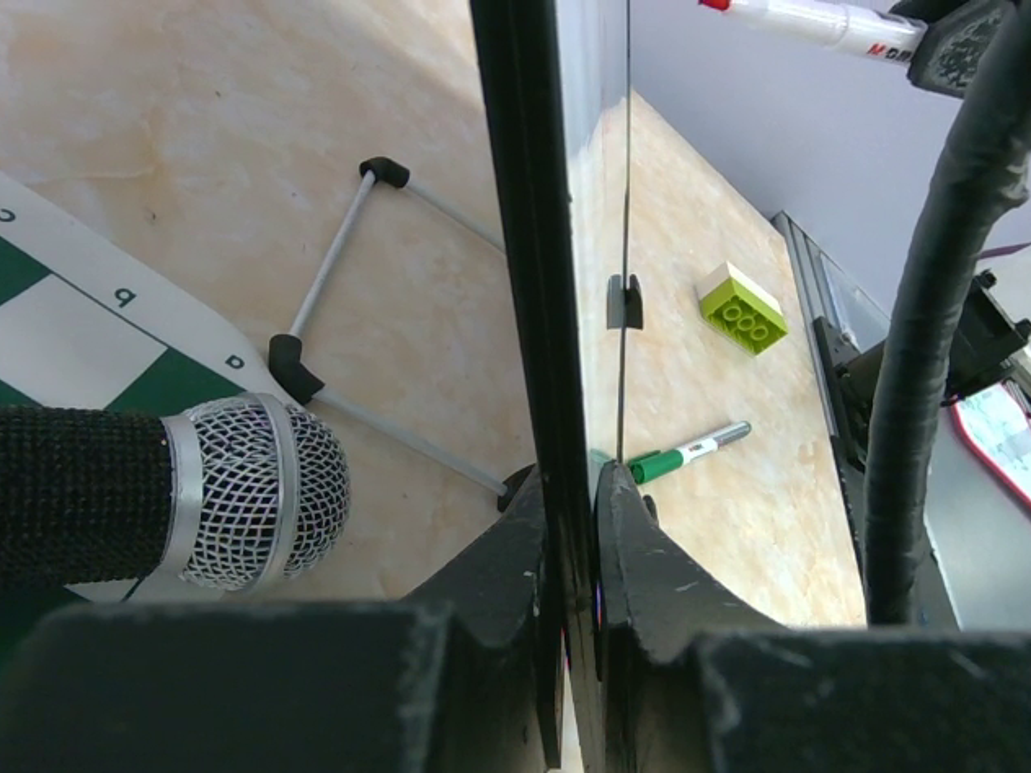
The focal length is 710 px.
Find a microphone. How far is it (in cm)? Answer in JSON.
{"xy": [30, 496], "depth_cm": 13.9}
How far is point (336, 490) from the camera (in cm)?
18.2
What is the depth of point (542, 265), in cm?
7.3
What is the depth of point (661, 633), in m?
0.07
